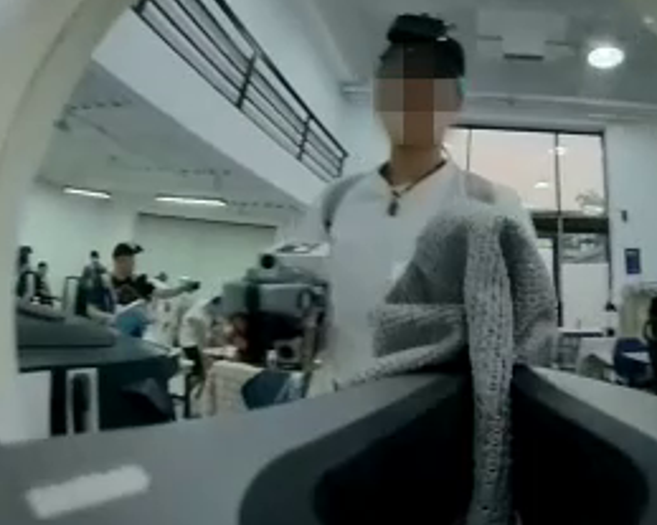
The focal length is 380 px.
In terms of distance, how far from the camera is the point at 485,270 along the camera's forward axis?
98 mm

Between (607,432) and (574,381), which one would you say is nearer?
(607,432)

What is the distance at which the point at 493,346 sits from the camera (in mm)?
96

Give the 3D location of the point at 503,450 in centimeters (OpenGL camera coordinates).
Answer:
(4.3, -5.3, -9.5)

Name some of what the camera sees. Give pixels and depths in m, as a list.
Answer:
- cloth [490, 308]: 0.097 m

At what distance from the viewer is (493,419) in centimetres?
9.5

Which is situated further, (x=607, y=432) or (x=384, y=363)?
(x=384, y=363)

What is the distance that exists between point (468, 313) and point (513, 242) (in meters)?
0.024

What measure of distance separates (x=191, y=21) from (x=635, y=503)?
4048 millimetres

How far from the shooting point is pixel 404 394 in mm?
94

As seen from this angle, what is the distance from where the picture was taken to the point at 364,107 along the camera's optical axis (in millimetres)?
6231

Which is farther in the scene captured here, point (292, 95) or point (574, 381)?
point (292, 95)

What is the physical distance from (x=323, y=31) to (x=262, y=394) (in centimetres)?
486.2

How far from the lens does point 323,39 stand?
16.957 feet

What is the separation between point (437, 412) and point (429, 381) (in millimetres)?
11

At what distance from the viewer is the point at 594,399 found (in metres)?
0.073

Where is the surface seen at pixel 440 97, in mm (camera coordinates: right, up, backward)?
(181, 289, -612)

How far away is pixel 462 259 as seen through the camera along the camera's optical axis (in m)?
0.105
